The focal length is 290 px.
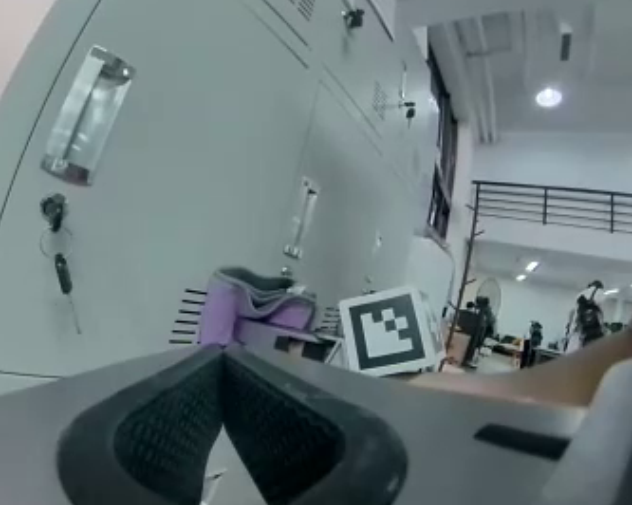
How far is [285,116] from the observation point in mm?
331

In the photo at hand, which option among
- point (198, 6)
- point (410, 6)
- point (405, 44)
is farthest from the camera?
point (410, 6)

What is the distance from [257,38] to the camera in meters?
0.268

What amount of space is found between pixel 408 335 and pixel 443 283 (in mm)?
1019

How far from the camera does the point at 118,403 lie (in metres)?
0.060

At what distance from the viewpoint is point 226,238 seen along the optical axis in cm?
29.0

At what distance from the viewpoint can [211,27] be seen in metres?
0.217

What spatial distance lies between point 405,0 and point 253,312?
1.982 metres

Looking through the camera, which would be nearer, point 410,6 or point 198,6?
point 198,6

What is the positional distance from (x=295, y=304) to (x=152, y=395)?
0.239m

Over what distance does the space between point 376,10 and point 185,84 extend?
1.781ft

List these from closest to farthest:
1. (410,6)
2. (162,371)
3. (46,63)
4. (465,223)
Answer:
(162,371) < (46,63) < (410,6) < (465,223)

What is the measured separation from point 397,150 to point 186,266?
1.910 feet

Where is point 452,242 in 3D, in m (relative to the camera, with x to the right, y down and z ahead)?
(2.388, -0.139, 5.170)

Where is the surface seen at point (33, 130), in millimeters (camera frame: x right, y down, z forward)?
(-184, -80, 117)

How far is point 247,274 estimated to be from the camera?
0.315 m

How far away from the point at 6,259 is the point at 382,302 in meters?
0.288

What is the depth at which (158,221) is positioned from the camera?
219 millimetres

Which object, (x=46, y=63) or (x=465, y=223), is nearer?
(x=46, y=63)

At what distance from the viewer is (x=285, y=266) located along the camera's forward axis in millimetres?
386

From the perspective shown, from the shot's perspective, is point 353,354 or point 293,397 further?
point 353,354

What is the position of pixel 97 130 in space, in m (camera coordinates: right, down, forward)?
(-0.157, -0.091, 0.156)

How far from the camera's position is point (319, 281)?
0.468m
